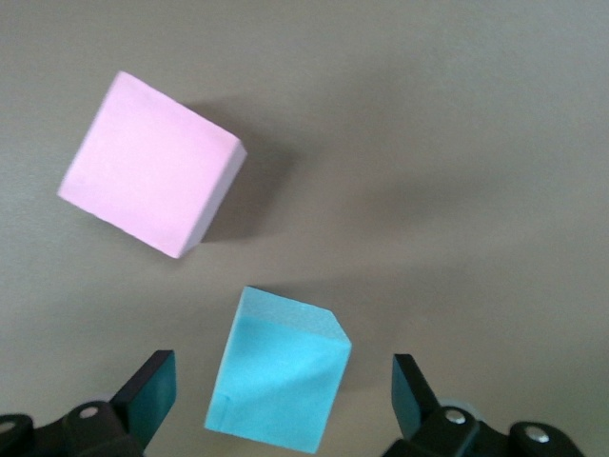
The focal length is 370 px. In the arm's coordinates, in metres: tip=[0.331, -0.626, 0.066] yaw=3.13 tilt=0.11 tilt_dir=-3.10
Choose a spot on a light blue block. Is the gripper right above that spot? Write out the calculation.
Light blue block: at (288, 347)
Spot straight below the gripper: (282, 358)
Error right in the picture ≈ 0.003 m
Error up in the picture ≈ 0.005 m
Picture right, in the arm's axes = (cos(yaw), sin(yaw)) = (cos(3.13), sin(3.13)) = (-1.000, 0.012)
Picture up, in the arm's axes = (-sin(yaw), cos(yaw)) = (-0.012, -1.000)
Move = error right × picture right + error up × picture up = 0.003 × (-1.000, 0.012) + 0.005 × (-0.012, -1.000) = (-0.003, -0.005) m
New position = tip + move = (0.331, -0.626) + (-0.003, -0.005) = (0.328, -0.631) m
Length of the move = √((-0.003)² + (-0.005)²) = 0.006 m
Lined up (within 0.02 m)? 0.006 < 0.02, so yes
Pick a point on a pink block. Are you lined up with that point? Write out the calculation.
Pink block: at (153, 170)
Spot straight below the gripper: (282, 358)
Error right in the picture ≈ -0.055 m
Error up in the picture ≈ 0.090 m
Picture right, in the arm's axes = (cos(yaw), sin(yaw)) = (cos(3.13), sin(3.13)) = (-1.000, 0.012)
Picture up, in the arm's axes = (-sin(yaw), cos(yaw)) = (-0.012, -1.000)
Move = error right × picture right + error up × picture up = -0.055 × (-1.000, 0.012) + 0.090 × (-0.012, -1.000) = (0.054, -0.091) m
New position = tip + move = (0.331, -0.626) + (0.054, -0.091) = (0.385, -0.717) m
Length of the move = √(0.054² + (-0.091)²) = 0.106 m
Lined up (within 0.02 m)? 0.106 ≥ 0.02, so no
